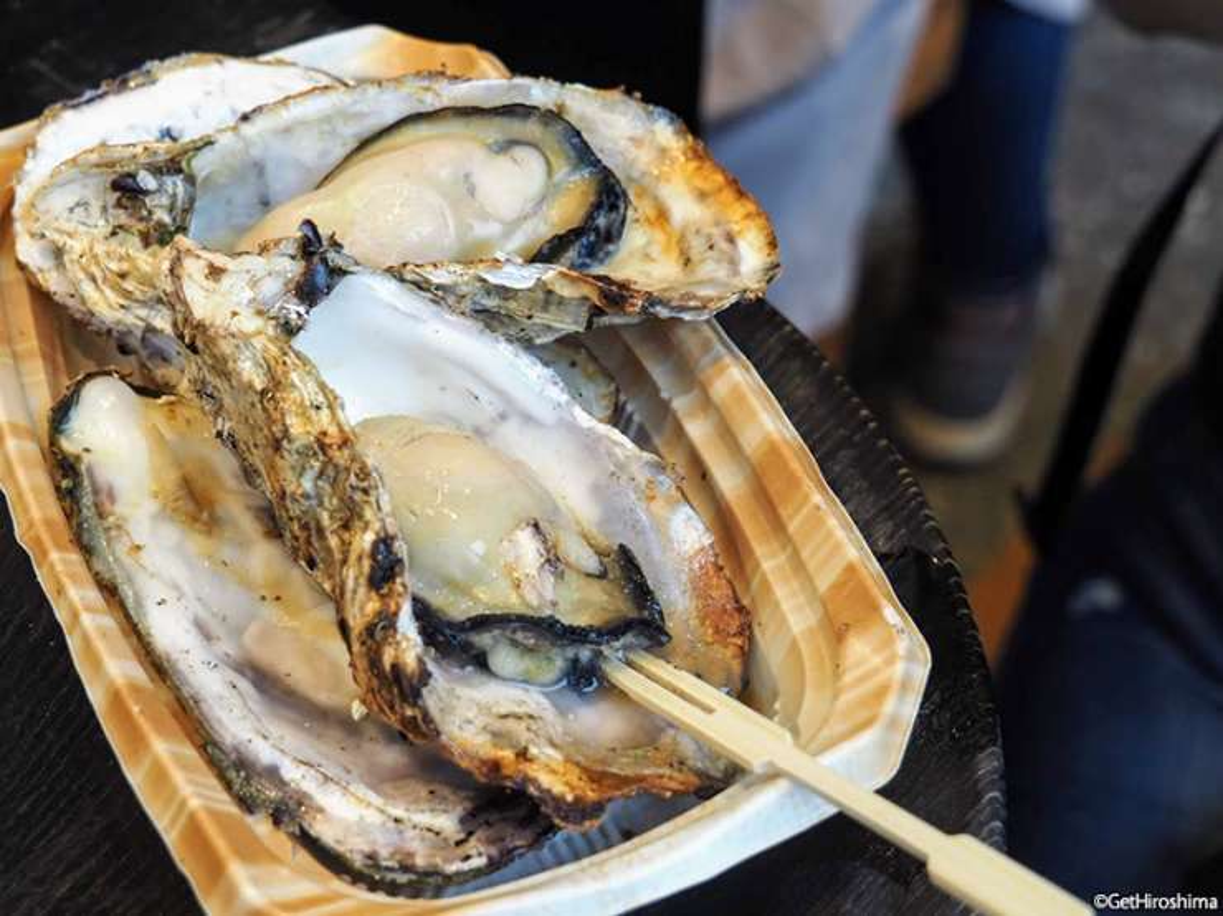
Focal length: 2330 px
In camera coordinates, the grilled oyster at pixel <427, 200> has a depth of 38.4 centimeters.
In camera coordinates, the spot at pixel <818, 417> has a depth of 38.6 centimeters.
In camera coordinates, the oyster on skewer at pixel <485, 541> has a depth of 34.0 centimeters.
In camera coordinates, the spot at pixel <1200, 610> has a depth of 52.1 centimeters.
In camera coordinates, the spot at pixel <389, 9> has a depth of 48.2 centimeters.
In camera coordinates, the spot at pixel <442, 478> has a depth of 34.4 centimeters.
